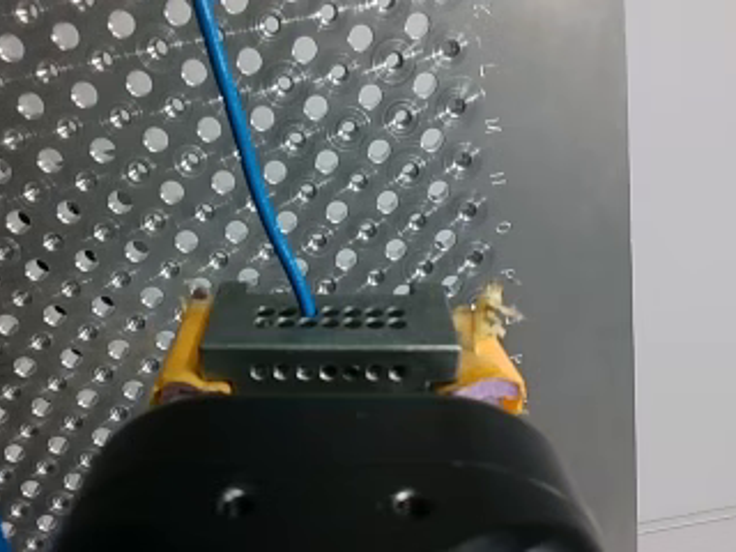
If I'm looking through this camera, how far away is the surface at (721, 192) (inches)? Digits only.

22.2

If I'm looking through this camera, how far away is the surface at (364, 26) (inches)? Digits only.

9.6

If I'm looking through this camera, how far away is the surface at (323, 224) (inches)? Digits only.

10.6

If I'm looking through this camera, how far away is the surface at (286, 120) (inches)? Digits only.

10.0

